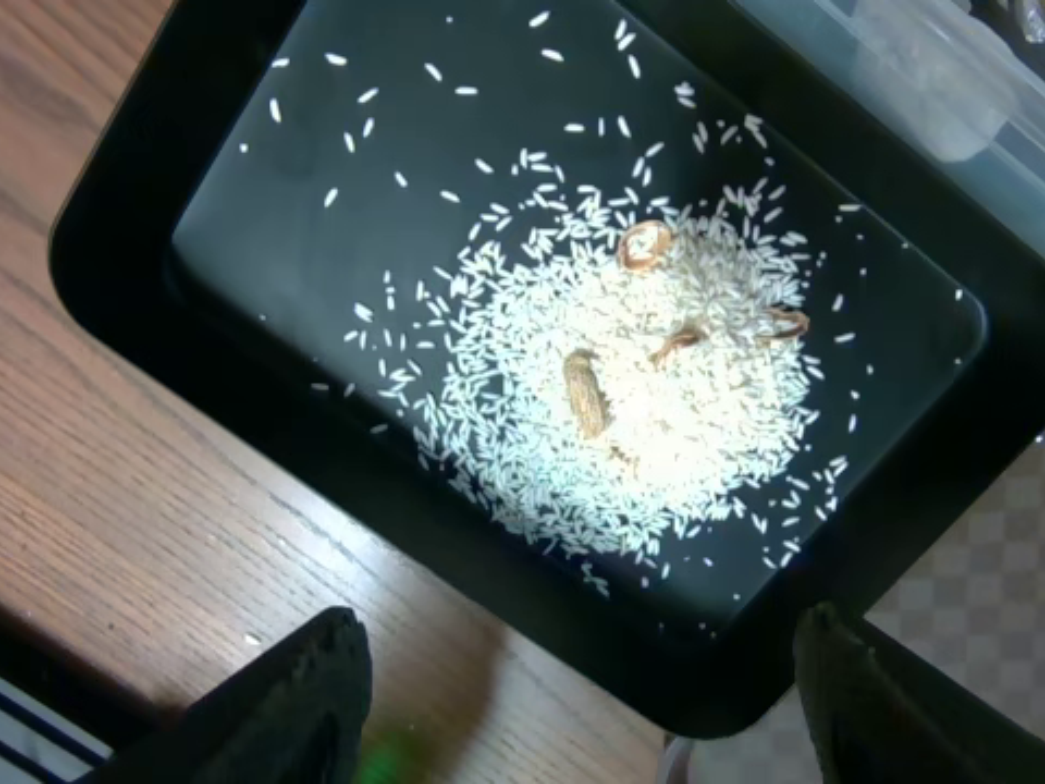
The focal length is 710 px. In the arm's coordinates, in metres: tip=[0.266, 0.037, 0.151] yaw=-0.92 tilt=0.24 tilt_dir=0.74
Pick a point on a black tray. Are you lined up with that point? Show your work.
Black tray: pixel (214, 273)
Going straight down, the gripper lands at: (583, 396)
Gap right in the picture ≈ -0.130 m
Gap up in the picture ≈ 0.040 m
Picture right, in the arm's axes = (cos(yaw), sin(yaw)) = (cos(-0.92), sin(-0.92)) = (0.606, -0.796)
Picture up, in the arm's axes = (-sin(yaw), cos(yaw)) = (0.796, 0.606)
Move = gap right * picture right + gap up * picture up = -0.130 * (0.606, -0.796) + 0.040 * (0.796, 0.606) = (-0.047, 0.128) m
Target = tip + move = (0.266, 0.037) + (-0.047, 0.128) = (0.219, 0.165) m
Distance to move = sqrt((-0.047)^2 + 0.128^2) = 0.136 m
Lined up (within 0.02 m)? 0.136 >= 0.02, so no
